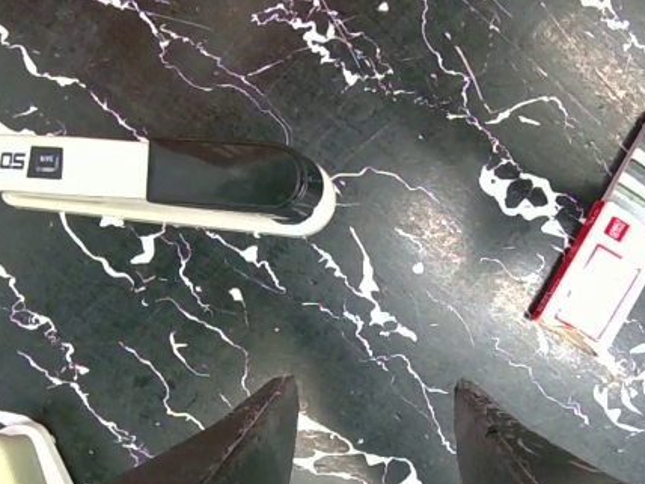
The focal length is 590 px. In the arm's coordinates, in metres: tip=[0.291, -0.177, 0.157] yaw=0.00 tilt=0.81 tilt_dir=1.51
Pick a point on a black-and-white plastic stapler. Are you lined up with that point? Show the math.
Black-and-white plastic stapler: pixel (152, 186)
Spot straight below the gripper: (355, 338)
Gap right in the picture ≈ -0.082 m
Gap up in the picture ≈ 0.065 m
Picture right, in the arm's axes = (cos(yaw), sin(yaw)) = (cos(0.00), sin(0.00)) = (1.000, 0.000)
Picture up, in the arm's axes = (-sin(yaw), cos(yaw)) = (0.000, 1.000)
Move = gap right * picture right + gap up * picture up = -0.082 * (1.000, 0.000) + 0.065 * (0.000, 1.000) = (-0.082, 0.065) m
Target = tip + move = (0.291, -0.177) + (-0.082, 0.065) = (0.209, -0.112) m
Distance to move = sqrt((-0.082)^2 + 0.065^2) = 0.105 m
Lined up (within 0.02 m)? 0.105 >= 0.02, so no
